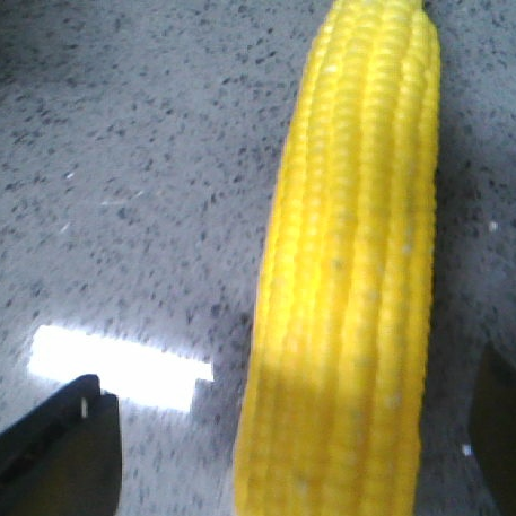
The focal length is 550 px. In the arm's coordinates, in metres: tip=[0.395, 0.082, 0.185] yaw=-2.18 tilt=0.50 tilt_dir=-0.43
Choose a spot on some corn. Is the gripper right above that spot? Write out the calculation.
Corn: at (328, 446)
Going straight down, the gripper lands at: (303, 397)
Gap right in the picture ≈ 0.006 m
Gap up in the picture ≈ -0.012 m
Picture right, in the arm's axes = (cos(yaw), sin(yaw)) = (cos(-2.18), sin(-2.18)) = (-0.572, -0.820)
Picture up, in the arm's axes = (-sin(yaw), cos(yaw)) = (0.820, -0.572)
Move = gap right × picture right + gap up × picture up = 0.006 × (-0.572, -0.820) + (-0.012) × (0.820, -0.572) = (-0.013, 0.002) m
Target = tip + move = (0.395, 0.082) + (-0.013, 0.002) = (0.382, 0.084) m
Length of the move = √((-0.013)² + 0.002²) = 0.013 m
Lined up (within 0.02 m)? 0.013 < 0.02, so yes
